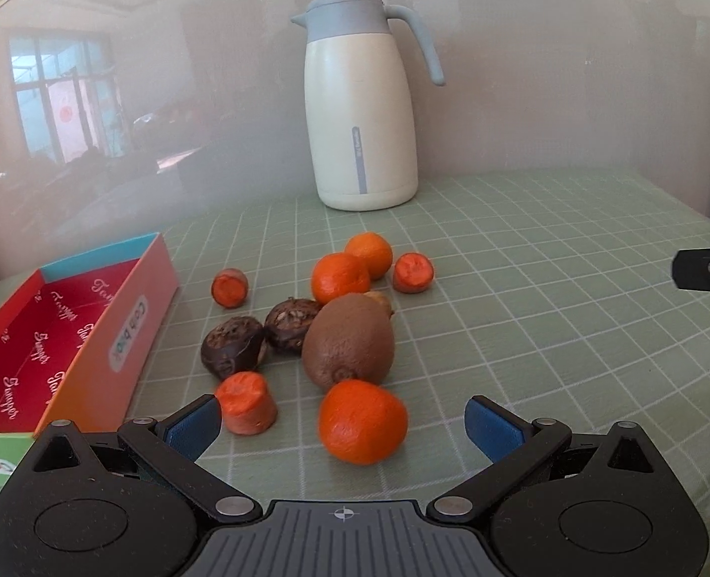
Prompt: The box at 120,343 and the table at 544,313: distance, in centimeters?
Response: about 28.8 centimeters

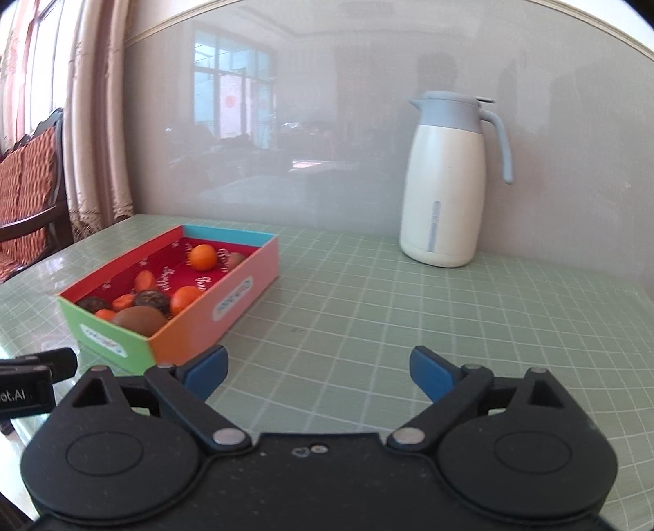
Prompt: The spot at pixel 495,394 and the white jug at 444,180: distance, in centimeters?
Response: about 37.5 centimeters

